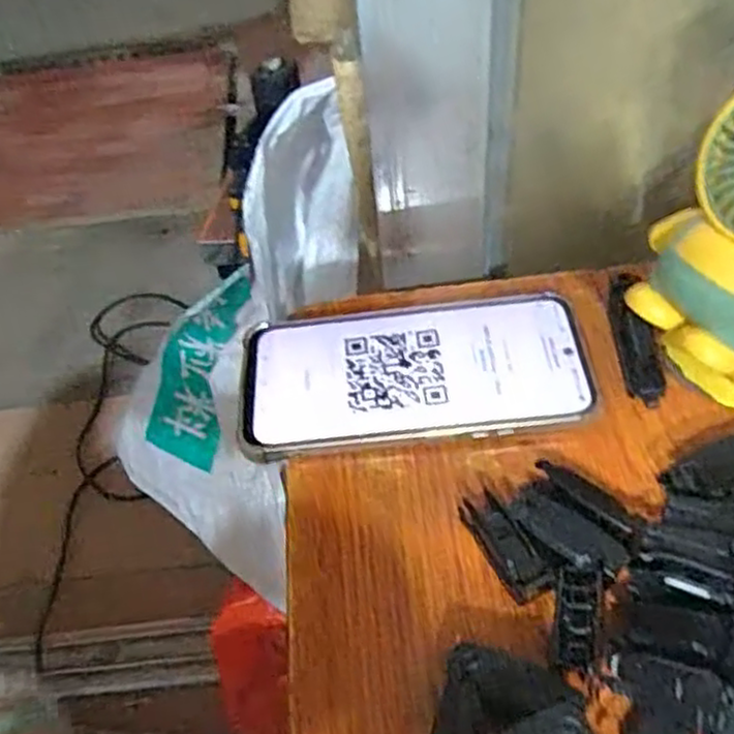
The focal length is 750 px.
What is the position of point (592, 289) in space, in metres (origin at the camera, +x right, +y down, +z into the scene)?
(0.122, -0.042, 0.404)

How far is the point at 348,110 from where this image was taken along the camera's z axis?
51.7cm

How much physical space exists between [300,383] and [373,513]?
0.250 ft

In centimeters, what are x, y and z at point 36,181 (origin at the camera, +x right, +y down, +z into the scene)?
(-70.2, -39.5, 159.1)

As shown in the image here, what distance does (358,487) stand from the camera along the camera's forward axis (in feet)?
1.106

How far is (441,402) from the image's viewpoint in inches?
13.77

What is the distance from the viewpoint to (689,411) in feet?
1.140

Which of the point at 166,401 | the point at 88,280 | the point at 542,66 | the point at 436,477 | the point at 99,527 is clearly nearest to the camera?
the point at 436,477

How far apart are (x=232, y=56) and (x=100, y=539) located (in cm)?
131.1

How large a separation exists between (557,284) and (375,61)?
0.155 m

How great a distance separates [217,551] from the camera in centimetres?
71.9

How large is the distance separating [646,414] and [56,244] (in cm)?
133.1

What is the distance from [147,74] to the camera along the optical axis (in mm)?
1729

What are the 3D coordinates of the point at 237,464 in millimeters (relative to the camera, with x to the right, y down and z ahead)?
(-117, 88, 673)

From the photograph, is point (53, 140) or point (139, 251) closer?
point (139, 251)

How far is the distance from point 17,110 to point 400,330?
1.630 m

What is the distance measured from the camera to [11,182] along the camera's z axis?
159.4 cm

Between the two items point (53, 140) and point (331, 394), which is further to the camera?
point (53, 140)

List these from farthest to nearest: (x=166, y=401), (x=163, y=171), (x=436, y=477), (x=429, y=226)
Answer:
(x=163, y=171) → (x=166, y=401) → (x=429, y=226) → (x=436, y=477)

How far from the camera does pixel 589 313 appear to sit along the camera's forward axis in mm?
393

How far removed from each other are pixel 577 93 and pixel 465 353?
0.277 meters

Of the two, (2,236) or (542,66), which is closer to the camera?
(542,66)

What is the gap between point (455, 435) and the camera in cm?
34.2
